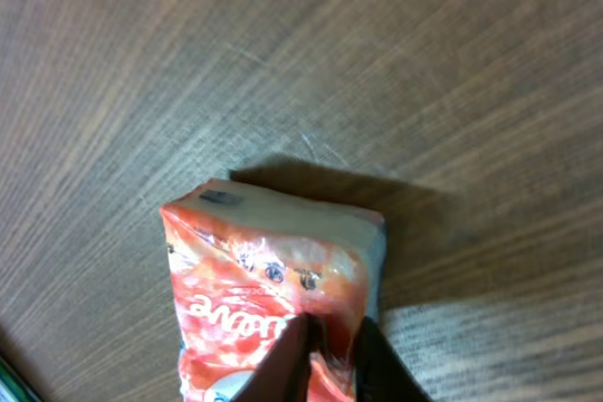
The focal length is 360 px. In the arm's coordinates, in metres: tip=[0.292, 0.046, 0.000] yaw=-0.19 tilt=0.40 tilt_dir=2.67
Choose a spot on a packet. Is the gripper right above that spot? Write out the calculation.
Packet: at (275, 252)
Spot straight below the gripper: (331, 333)
Error right in the image: about -0.012 m
Error up in the image: about 0.023 m
Image right, in the arm's axes = (cos(yaw), sin(yaw)) = (cos(-0.19), sin(-0.19)) = (0.982, -0.189)
Image up, in the arm's axes = (-sin(yaw), cos(yaw)) = (0.189, 0.982)
Move = error right * image right + error up * image up = -0.012 * (0.982, -0.189) + 0.023 * (0.189, 0.982) = (-0.007, 0.025) m
Target = tip + move = (0.292, 0.046) + (-0.007, 0.025) = (0.285, 0.071) m
Length of the move = sqrt((-0.007)^2 + 0.025^2) = 0.026 m
Lined up (within 0.02 m)? 0.026 >= 0.02, so no
